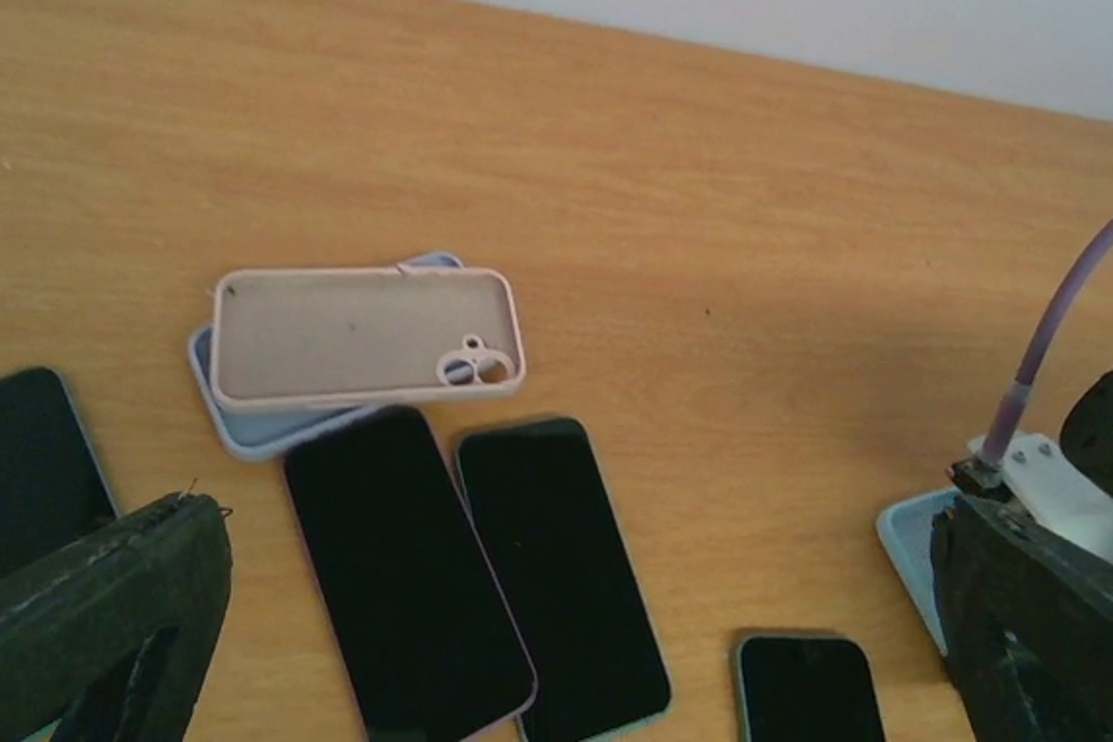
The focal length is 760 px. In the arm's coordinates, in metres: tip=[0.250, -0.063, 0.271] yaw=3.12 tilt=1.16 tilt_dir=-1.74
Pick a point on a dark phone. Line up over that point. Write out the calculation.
Dark phone: at (805, 684)
Where the gripper would land: below the picture
Error right in the picture ≈ 0.196 m
Error up in the picture ≈ 0.039 m
Picture right, in the arm's axes = (cos(yaw), sin(yaw)) = (cos(3.12), sin(3.12)) = (-1.000, 0.022)
Picture up, in the arm's axes = (-sin(yaw), cos(yaw)) = (-0.022, -1.000)
Move = error right × picture right + error up × picture up = 0.196 × (-1.000, 0.022) + 0.039 × (-0.022, -1.000) = (-0.197, -0.035) m
New position = tip + move = (0.250, -0.063) + (-0.197, -0.035) = (0.053, -0.098) m
Distance to move = √((-0.197)² + (-0.035)²) = 0.200 m
Lined up already (within 0.02 m)? 0.200 ≥ 0.02, so no
